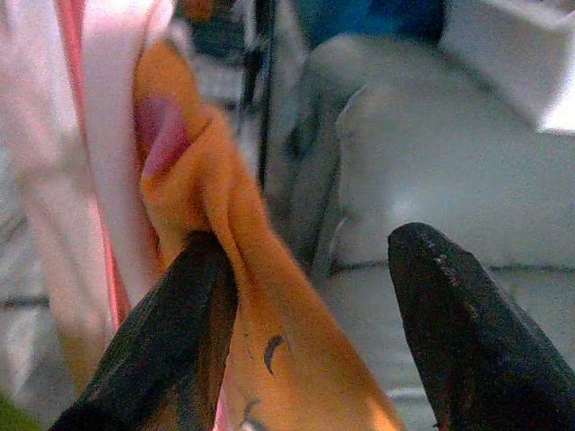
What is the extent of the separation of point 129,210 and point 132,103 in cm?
2.8

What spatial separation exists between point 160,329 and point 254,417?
7.2 centimetres

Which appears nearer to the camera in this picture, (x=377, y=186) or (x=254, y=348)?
(x=254, y=348)

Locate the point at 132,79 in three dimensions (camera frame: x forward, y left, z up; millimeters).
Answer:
(86, 37, 31)

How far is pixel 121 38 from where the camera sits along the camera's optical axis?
0.276ft

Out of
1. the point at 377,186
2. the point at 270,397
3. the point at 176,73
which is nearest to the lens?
the point at 176,73

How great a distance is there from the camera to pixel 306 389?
0.10 metres

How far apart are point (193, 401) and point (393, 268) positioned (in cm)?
6.0

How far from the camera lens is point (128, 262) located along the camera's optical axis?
4.17 inches

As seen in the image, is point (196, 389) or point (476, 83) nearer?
point (196, 389)

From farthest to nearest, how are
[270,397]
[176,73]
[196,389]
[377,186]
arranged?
[377,186] → [270,397] → [176,73] → [196,389]

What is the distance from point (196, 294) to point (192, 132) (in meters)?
0.04

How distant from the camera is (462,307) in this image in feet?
0.21

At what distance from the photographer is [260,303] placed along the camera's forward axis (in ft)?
0.30

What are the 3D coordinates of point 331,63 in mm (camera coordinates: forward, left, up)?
(519, -63, 211)

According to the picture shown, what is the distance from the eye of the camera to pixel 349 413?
9.7cm

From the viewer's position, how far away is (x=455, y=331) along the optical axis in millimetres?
67

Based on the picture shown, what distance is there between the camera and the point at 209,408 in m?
0.07

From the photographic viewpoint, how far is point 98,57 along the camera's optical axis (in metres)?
0.09

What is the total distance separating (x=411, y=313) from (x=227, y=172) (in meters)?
0.06

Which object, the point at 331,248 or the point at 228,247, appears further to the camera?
the point at 331,248

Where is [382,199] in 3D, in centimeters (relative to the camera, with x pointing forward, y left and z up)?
(42.4, -11.0, 1.3)

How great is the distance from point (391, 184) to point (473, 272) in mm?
364
